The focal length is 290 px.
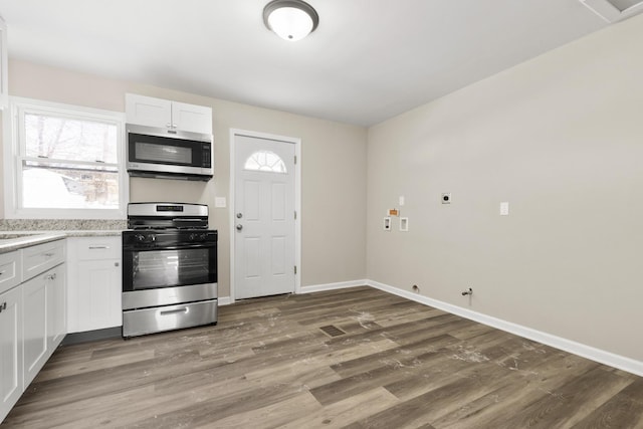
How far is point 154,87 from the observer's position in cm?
328

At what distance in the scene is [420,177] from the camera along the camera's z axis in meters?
3.80

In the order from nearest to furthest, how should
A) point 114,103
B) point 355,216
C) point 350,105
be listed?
point 114,103
point 350,105
point 355,216

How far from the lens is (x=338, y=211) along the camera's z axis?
4.49 meters

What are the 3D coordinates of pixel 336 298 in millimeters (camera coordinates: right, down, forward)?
(198, 1144, 3902)

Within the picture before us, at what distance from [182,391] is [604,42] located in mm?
3964

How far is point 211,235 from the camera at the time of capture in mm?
2953

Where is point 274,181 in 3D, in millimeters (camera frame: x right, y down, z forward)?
(-655, -465, 4035)

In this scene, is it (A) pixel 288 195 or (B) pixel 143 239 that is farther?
(A) pixel 288 195

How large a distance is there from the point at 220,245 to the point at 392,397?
2.64 meters

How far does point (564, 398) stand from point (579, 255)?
45.5 inches

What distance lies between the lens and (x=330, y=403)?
5.64 ft

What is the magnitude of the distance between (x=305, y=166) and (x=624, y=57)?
328 cm

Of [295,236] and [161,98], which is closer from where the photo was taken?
[161,98]

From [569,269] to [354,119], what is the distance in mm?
3134

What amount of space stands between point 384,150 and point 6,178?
4.33 m

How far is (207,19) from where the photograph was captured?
2164mm

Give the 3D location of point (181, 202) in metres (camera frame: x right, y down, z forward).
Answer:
(-1.64, -0.14, 3.36)

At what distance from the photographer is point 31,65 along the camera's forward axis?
280 centimetres

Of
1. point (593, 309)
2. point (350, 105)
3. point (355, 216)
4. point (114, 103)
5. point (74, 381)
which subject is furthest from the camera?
point (355, 216)

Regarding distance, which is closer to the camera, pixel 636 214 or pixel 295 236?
pixel 636 214

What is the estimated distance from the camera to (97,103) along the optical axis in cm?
304

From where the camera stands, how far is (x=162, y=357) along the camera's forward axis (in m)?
2.26
